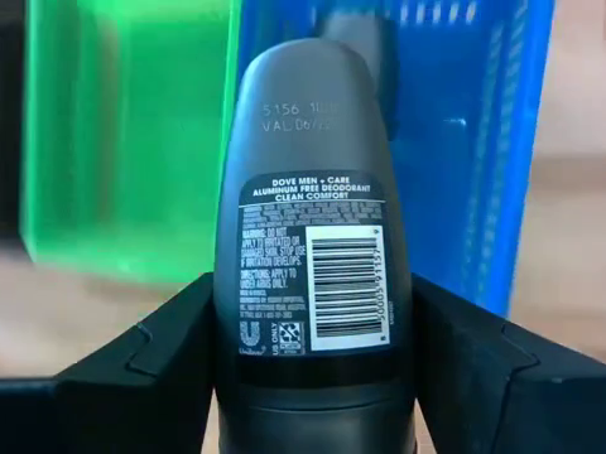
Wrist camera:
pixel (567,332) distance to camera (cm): 20
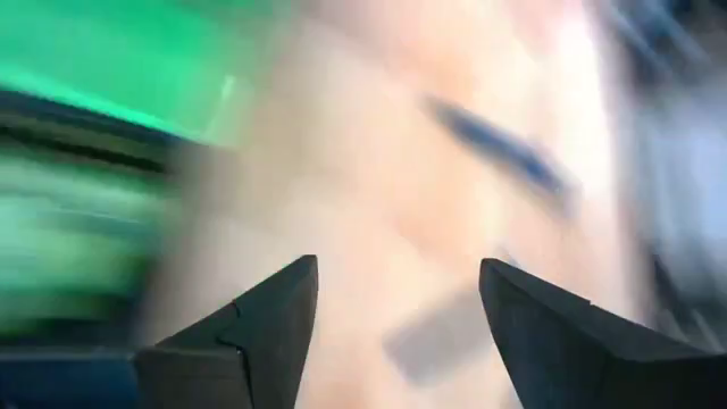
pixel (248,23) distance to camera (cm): 25
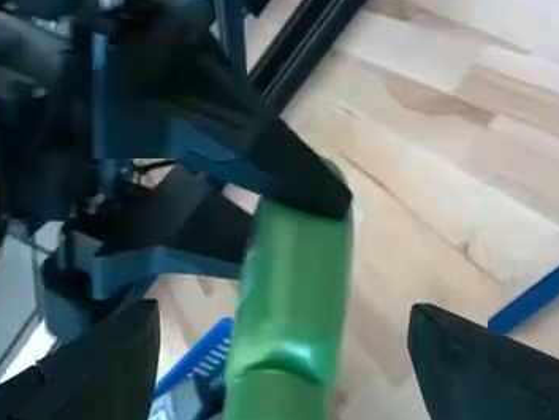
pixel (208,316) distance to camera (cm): 47
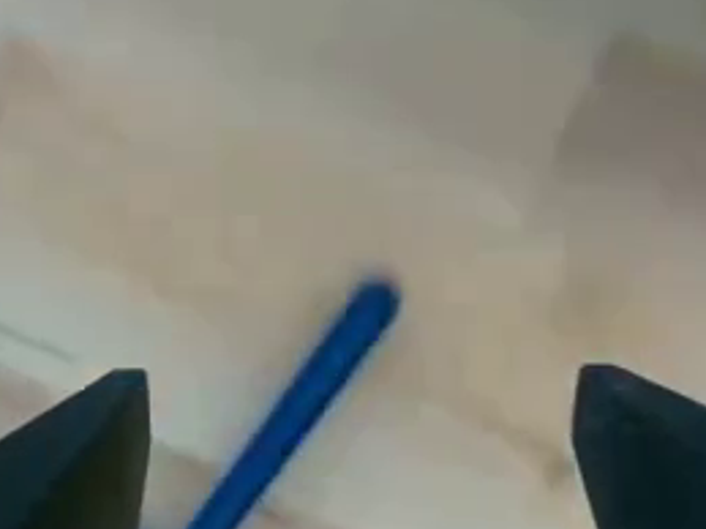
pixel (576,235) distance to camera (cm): 18
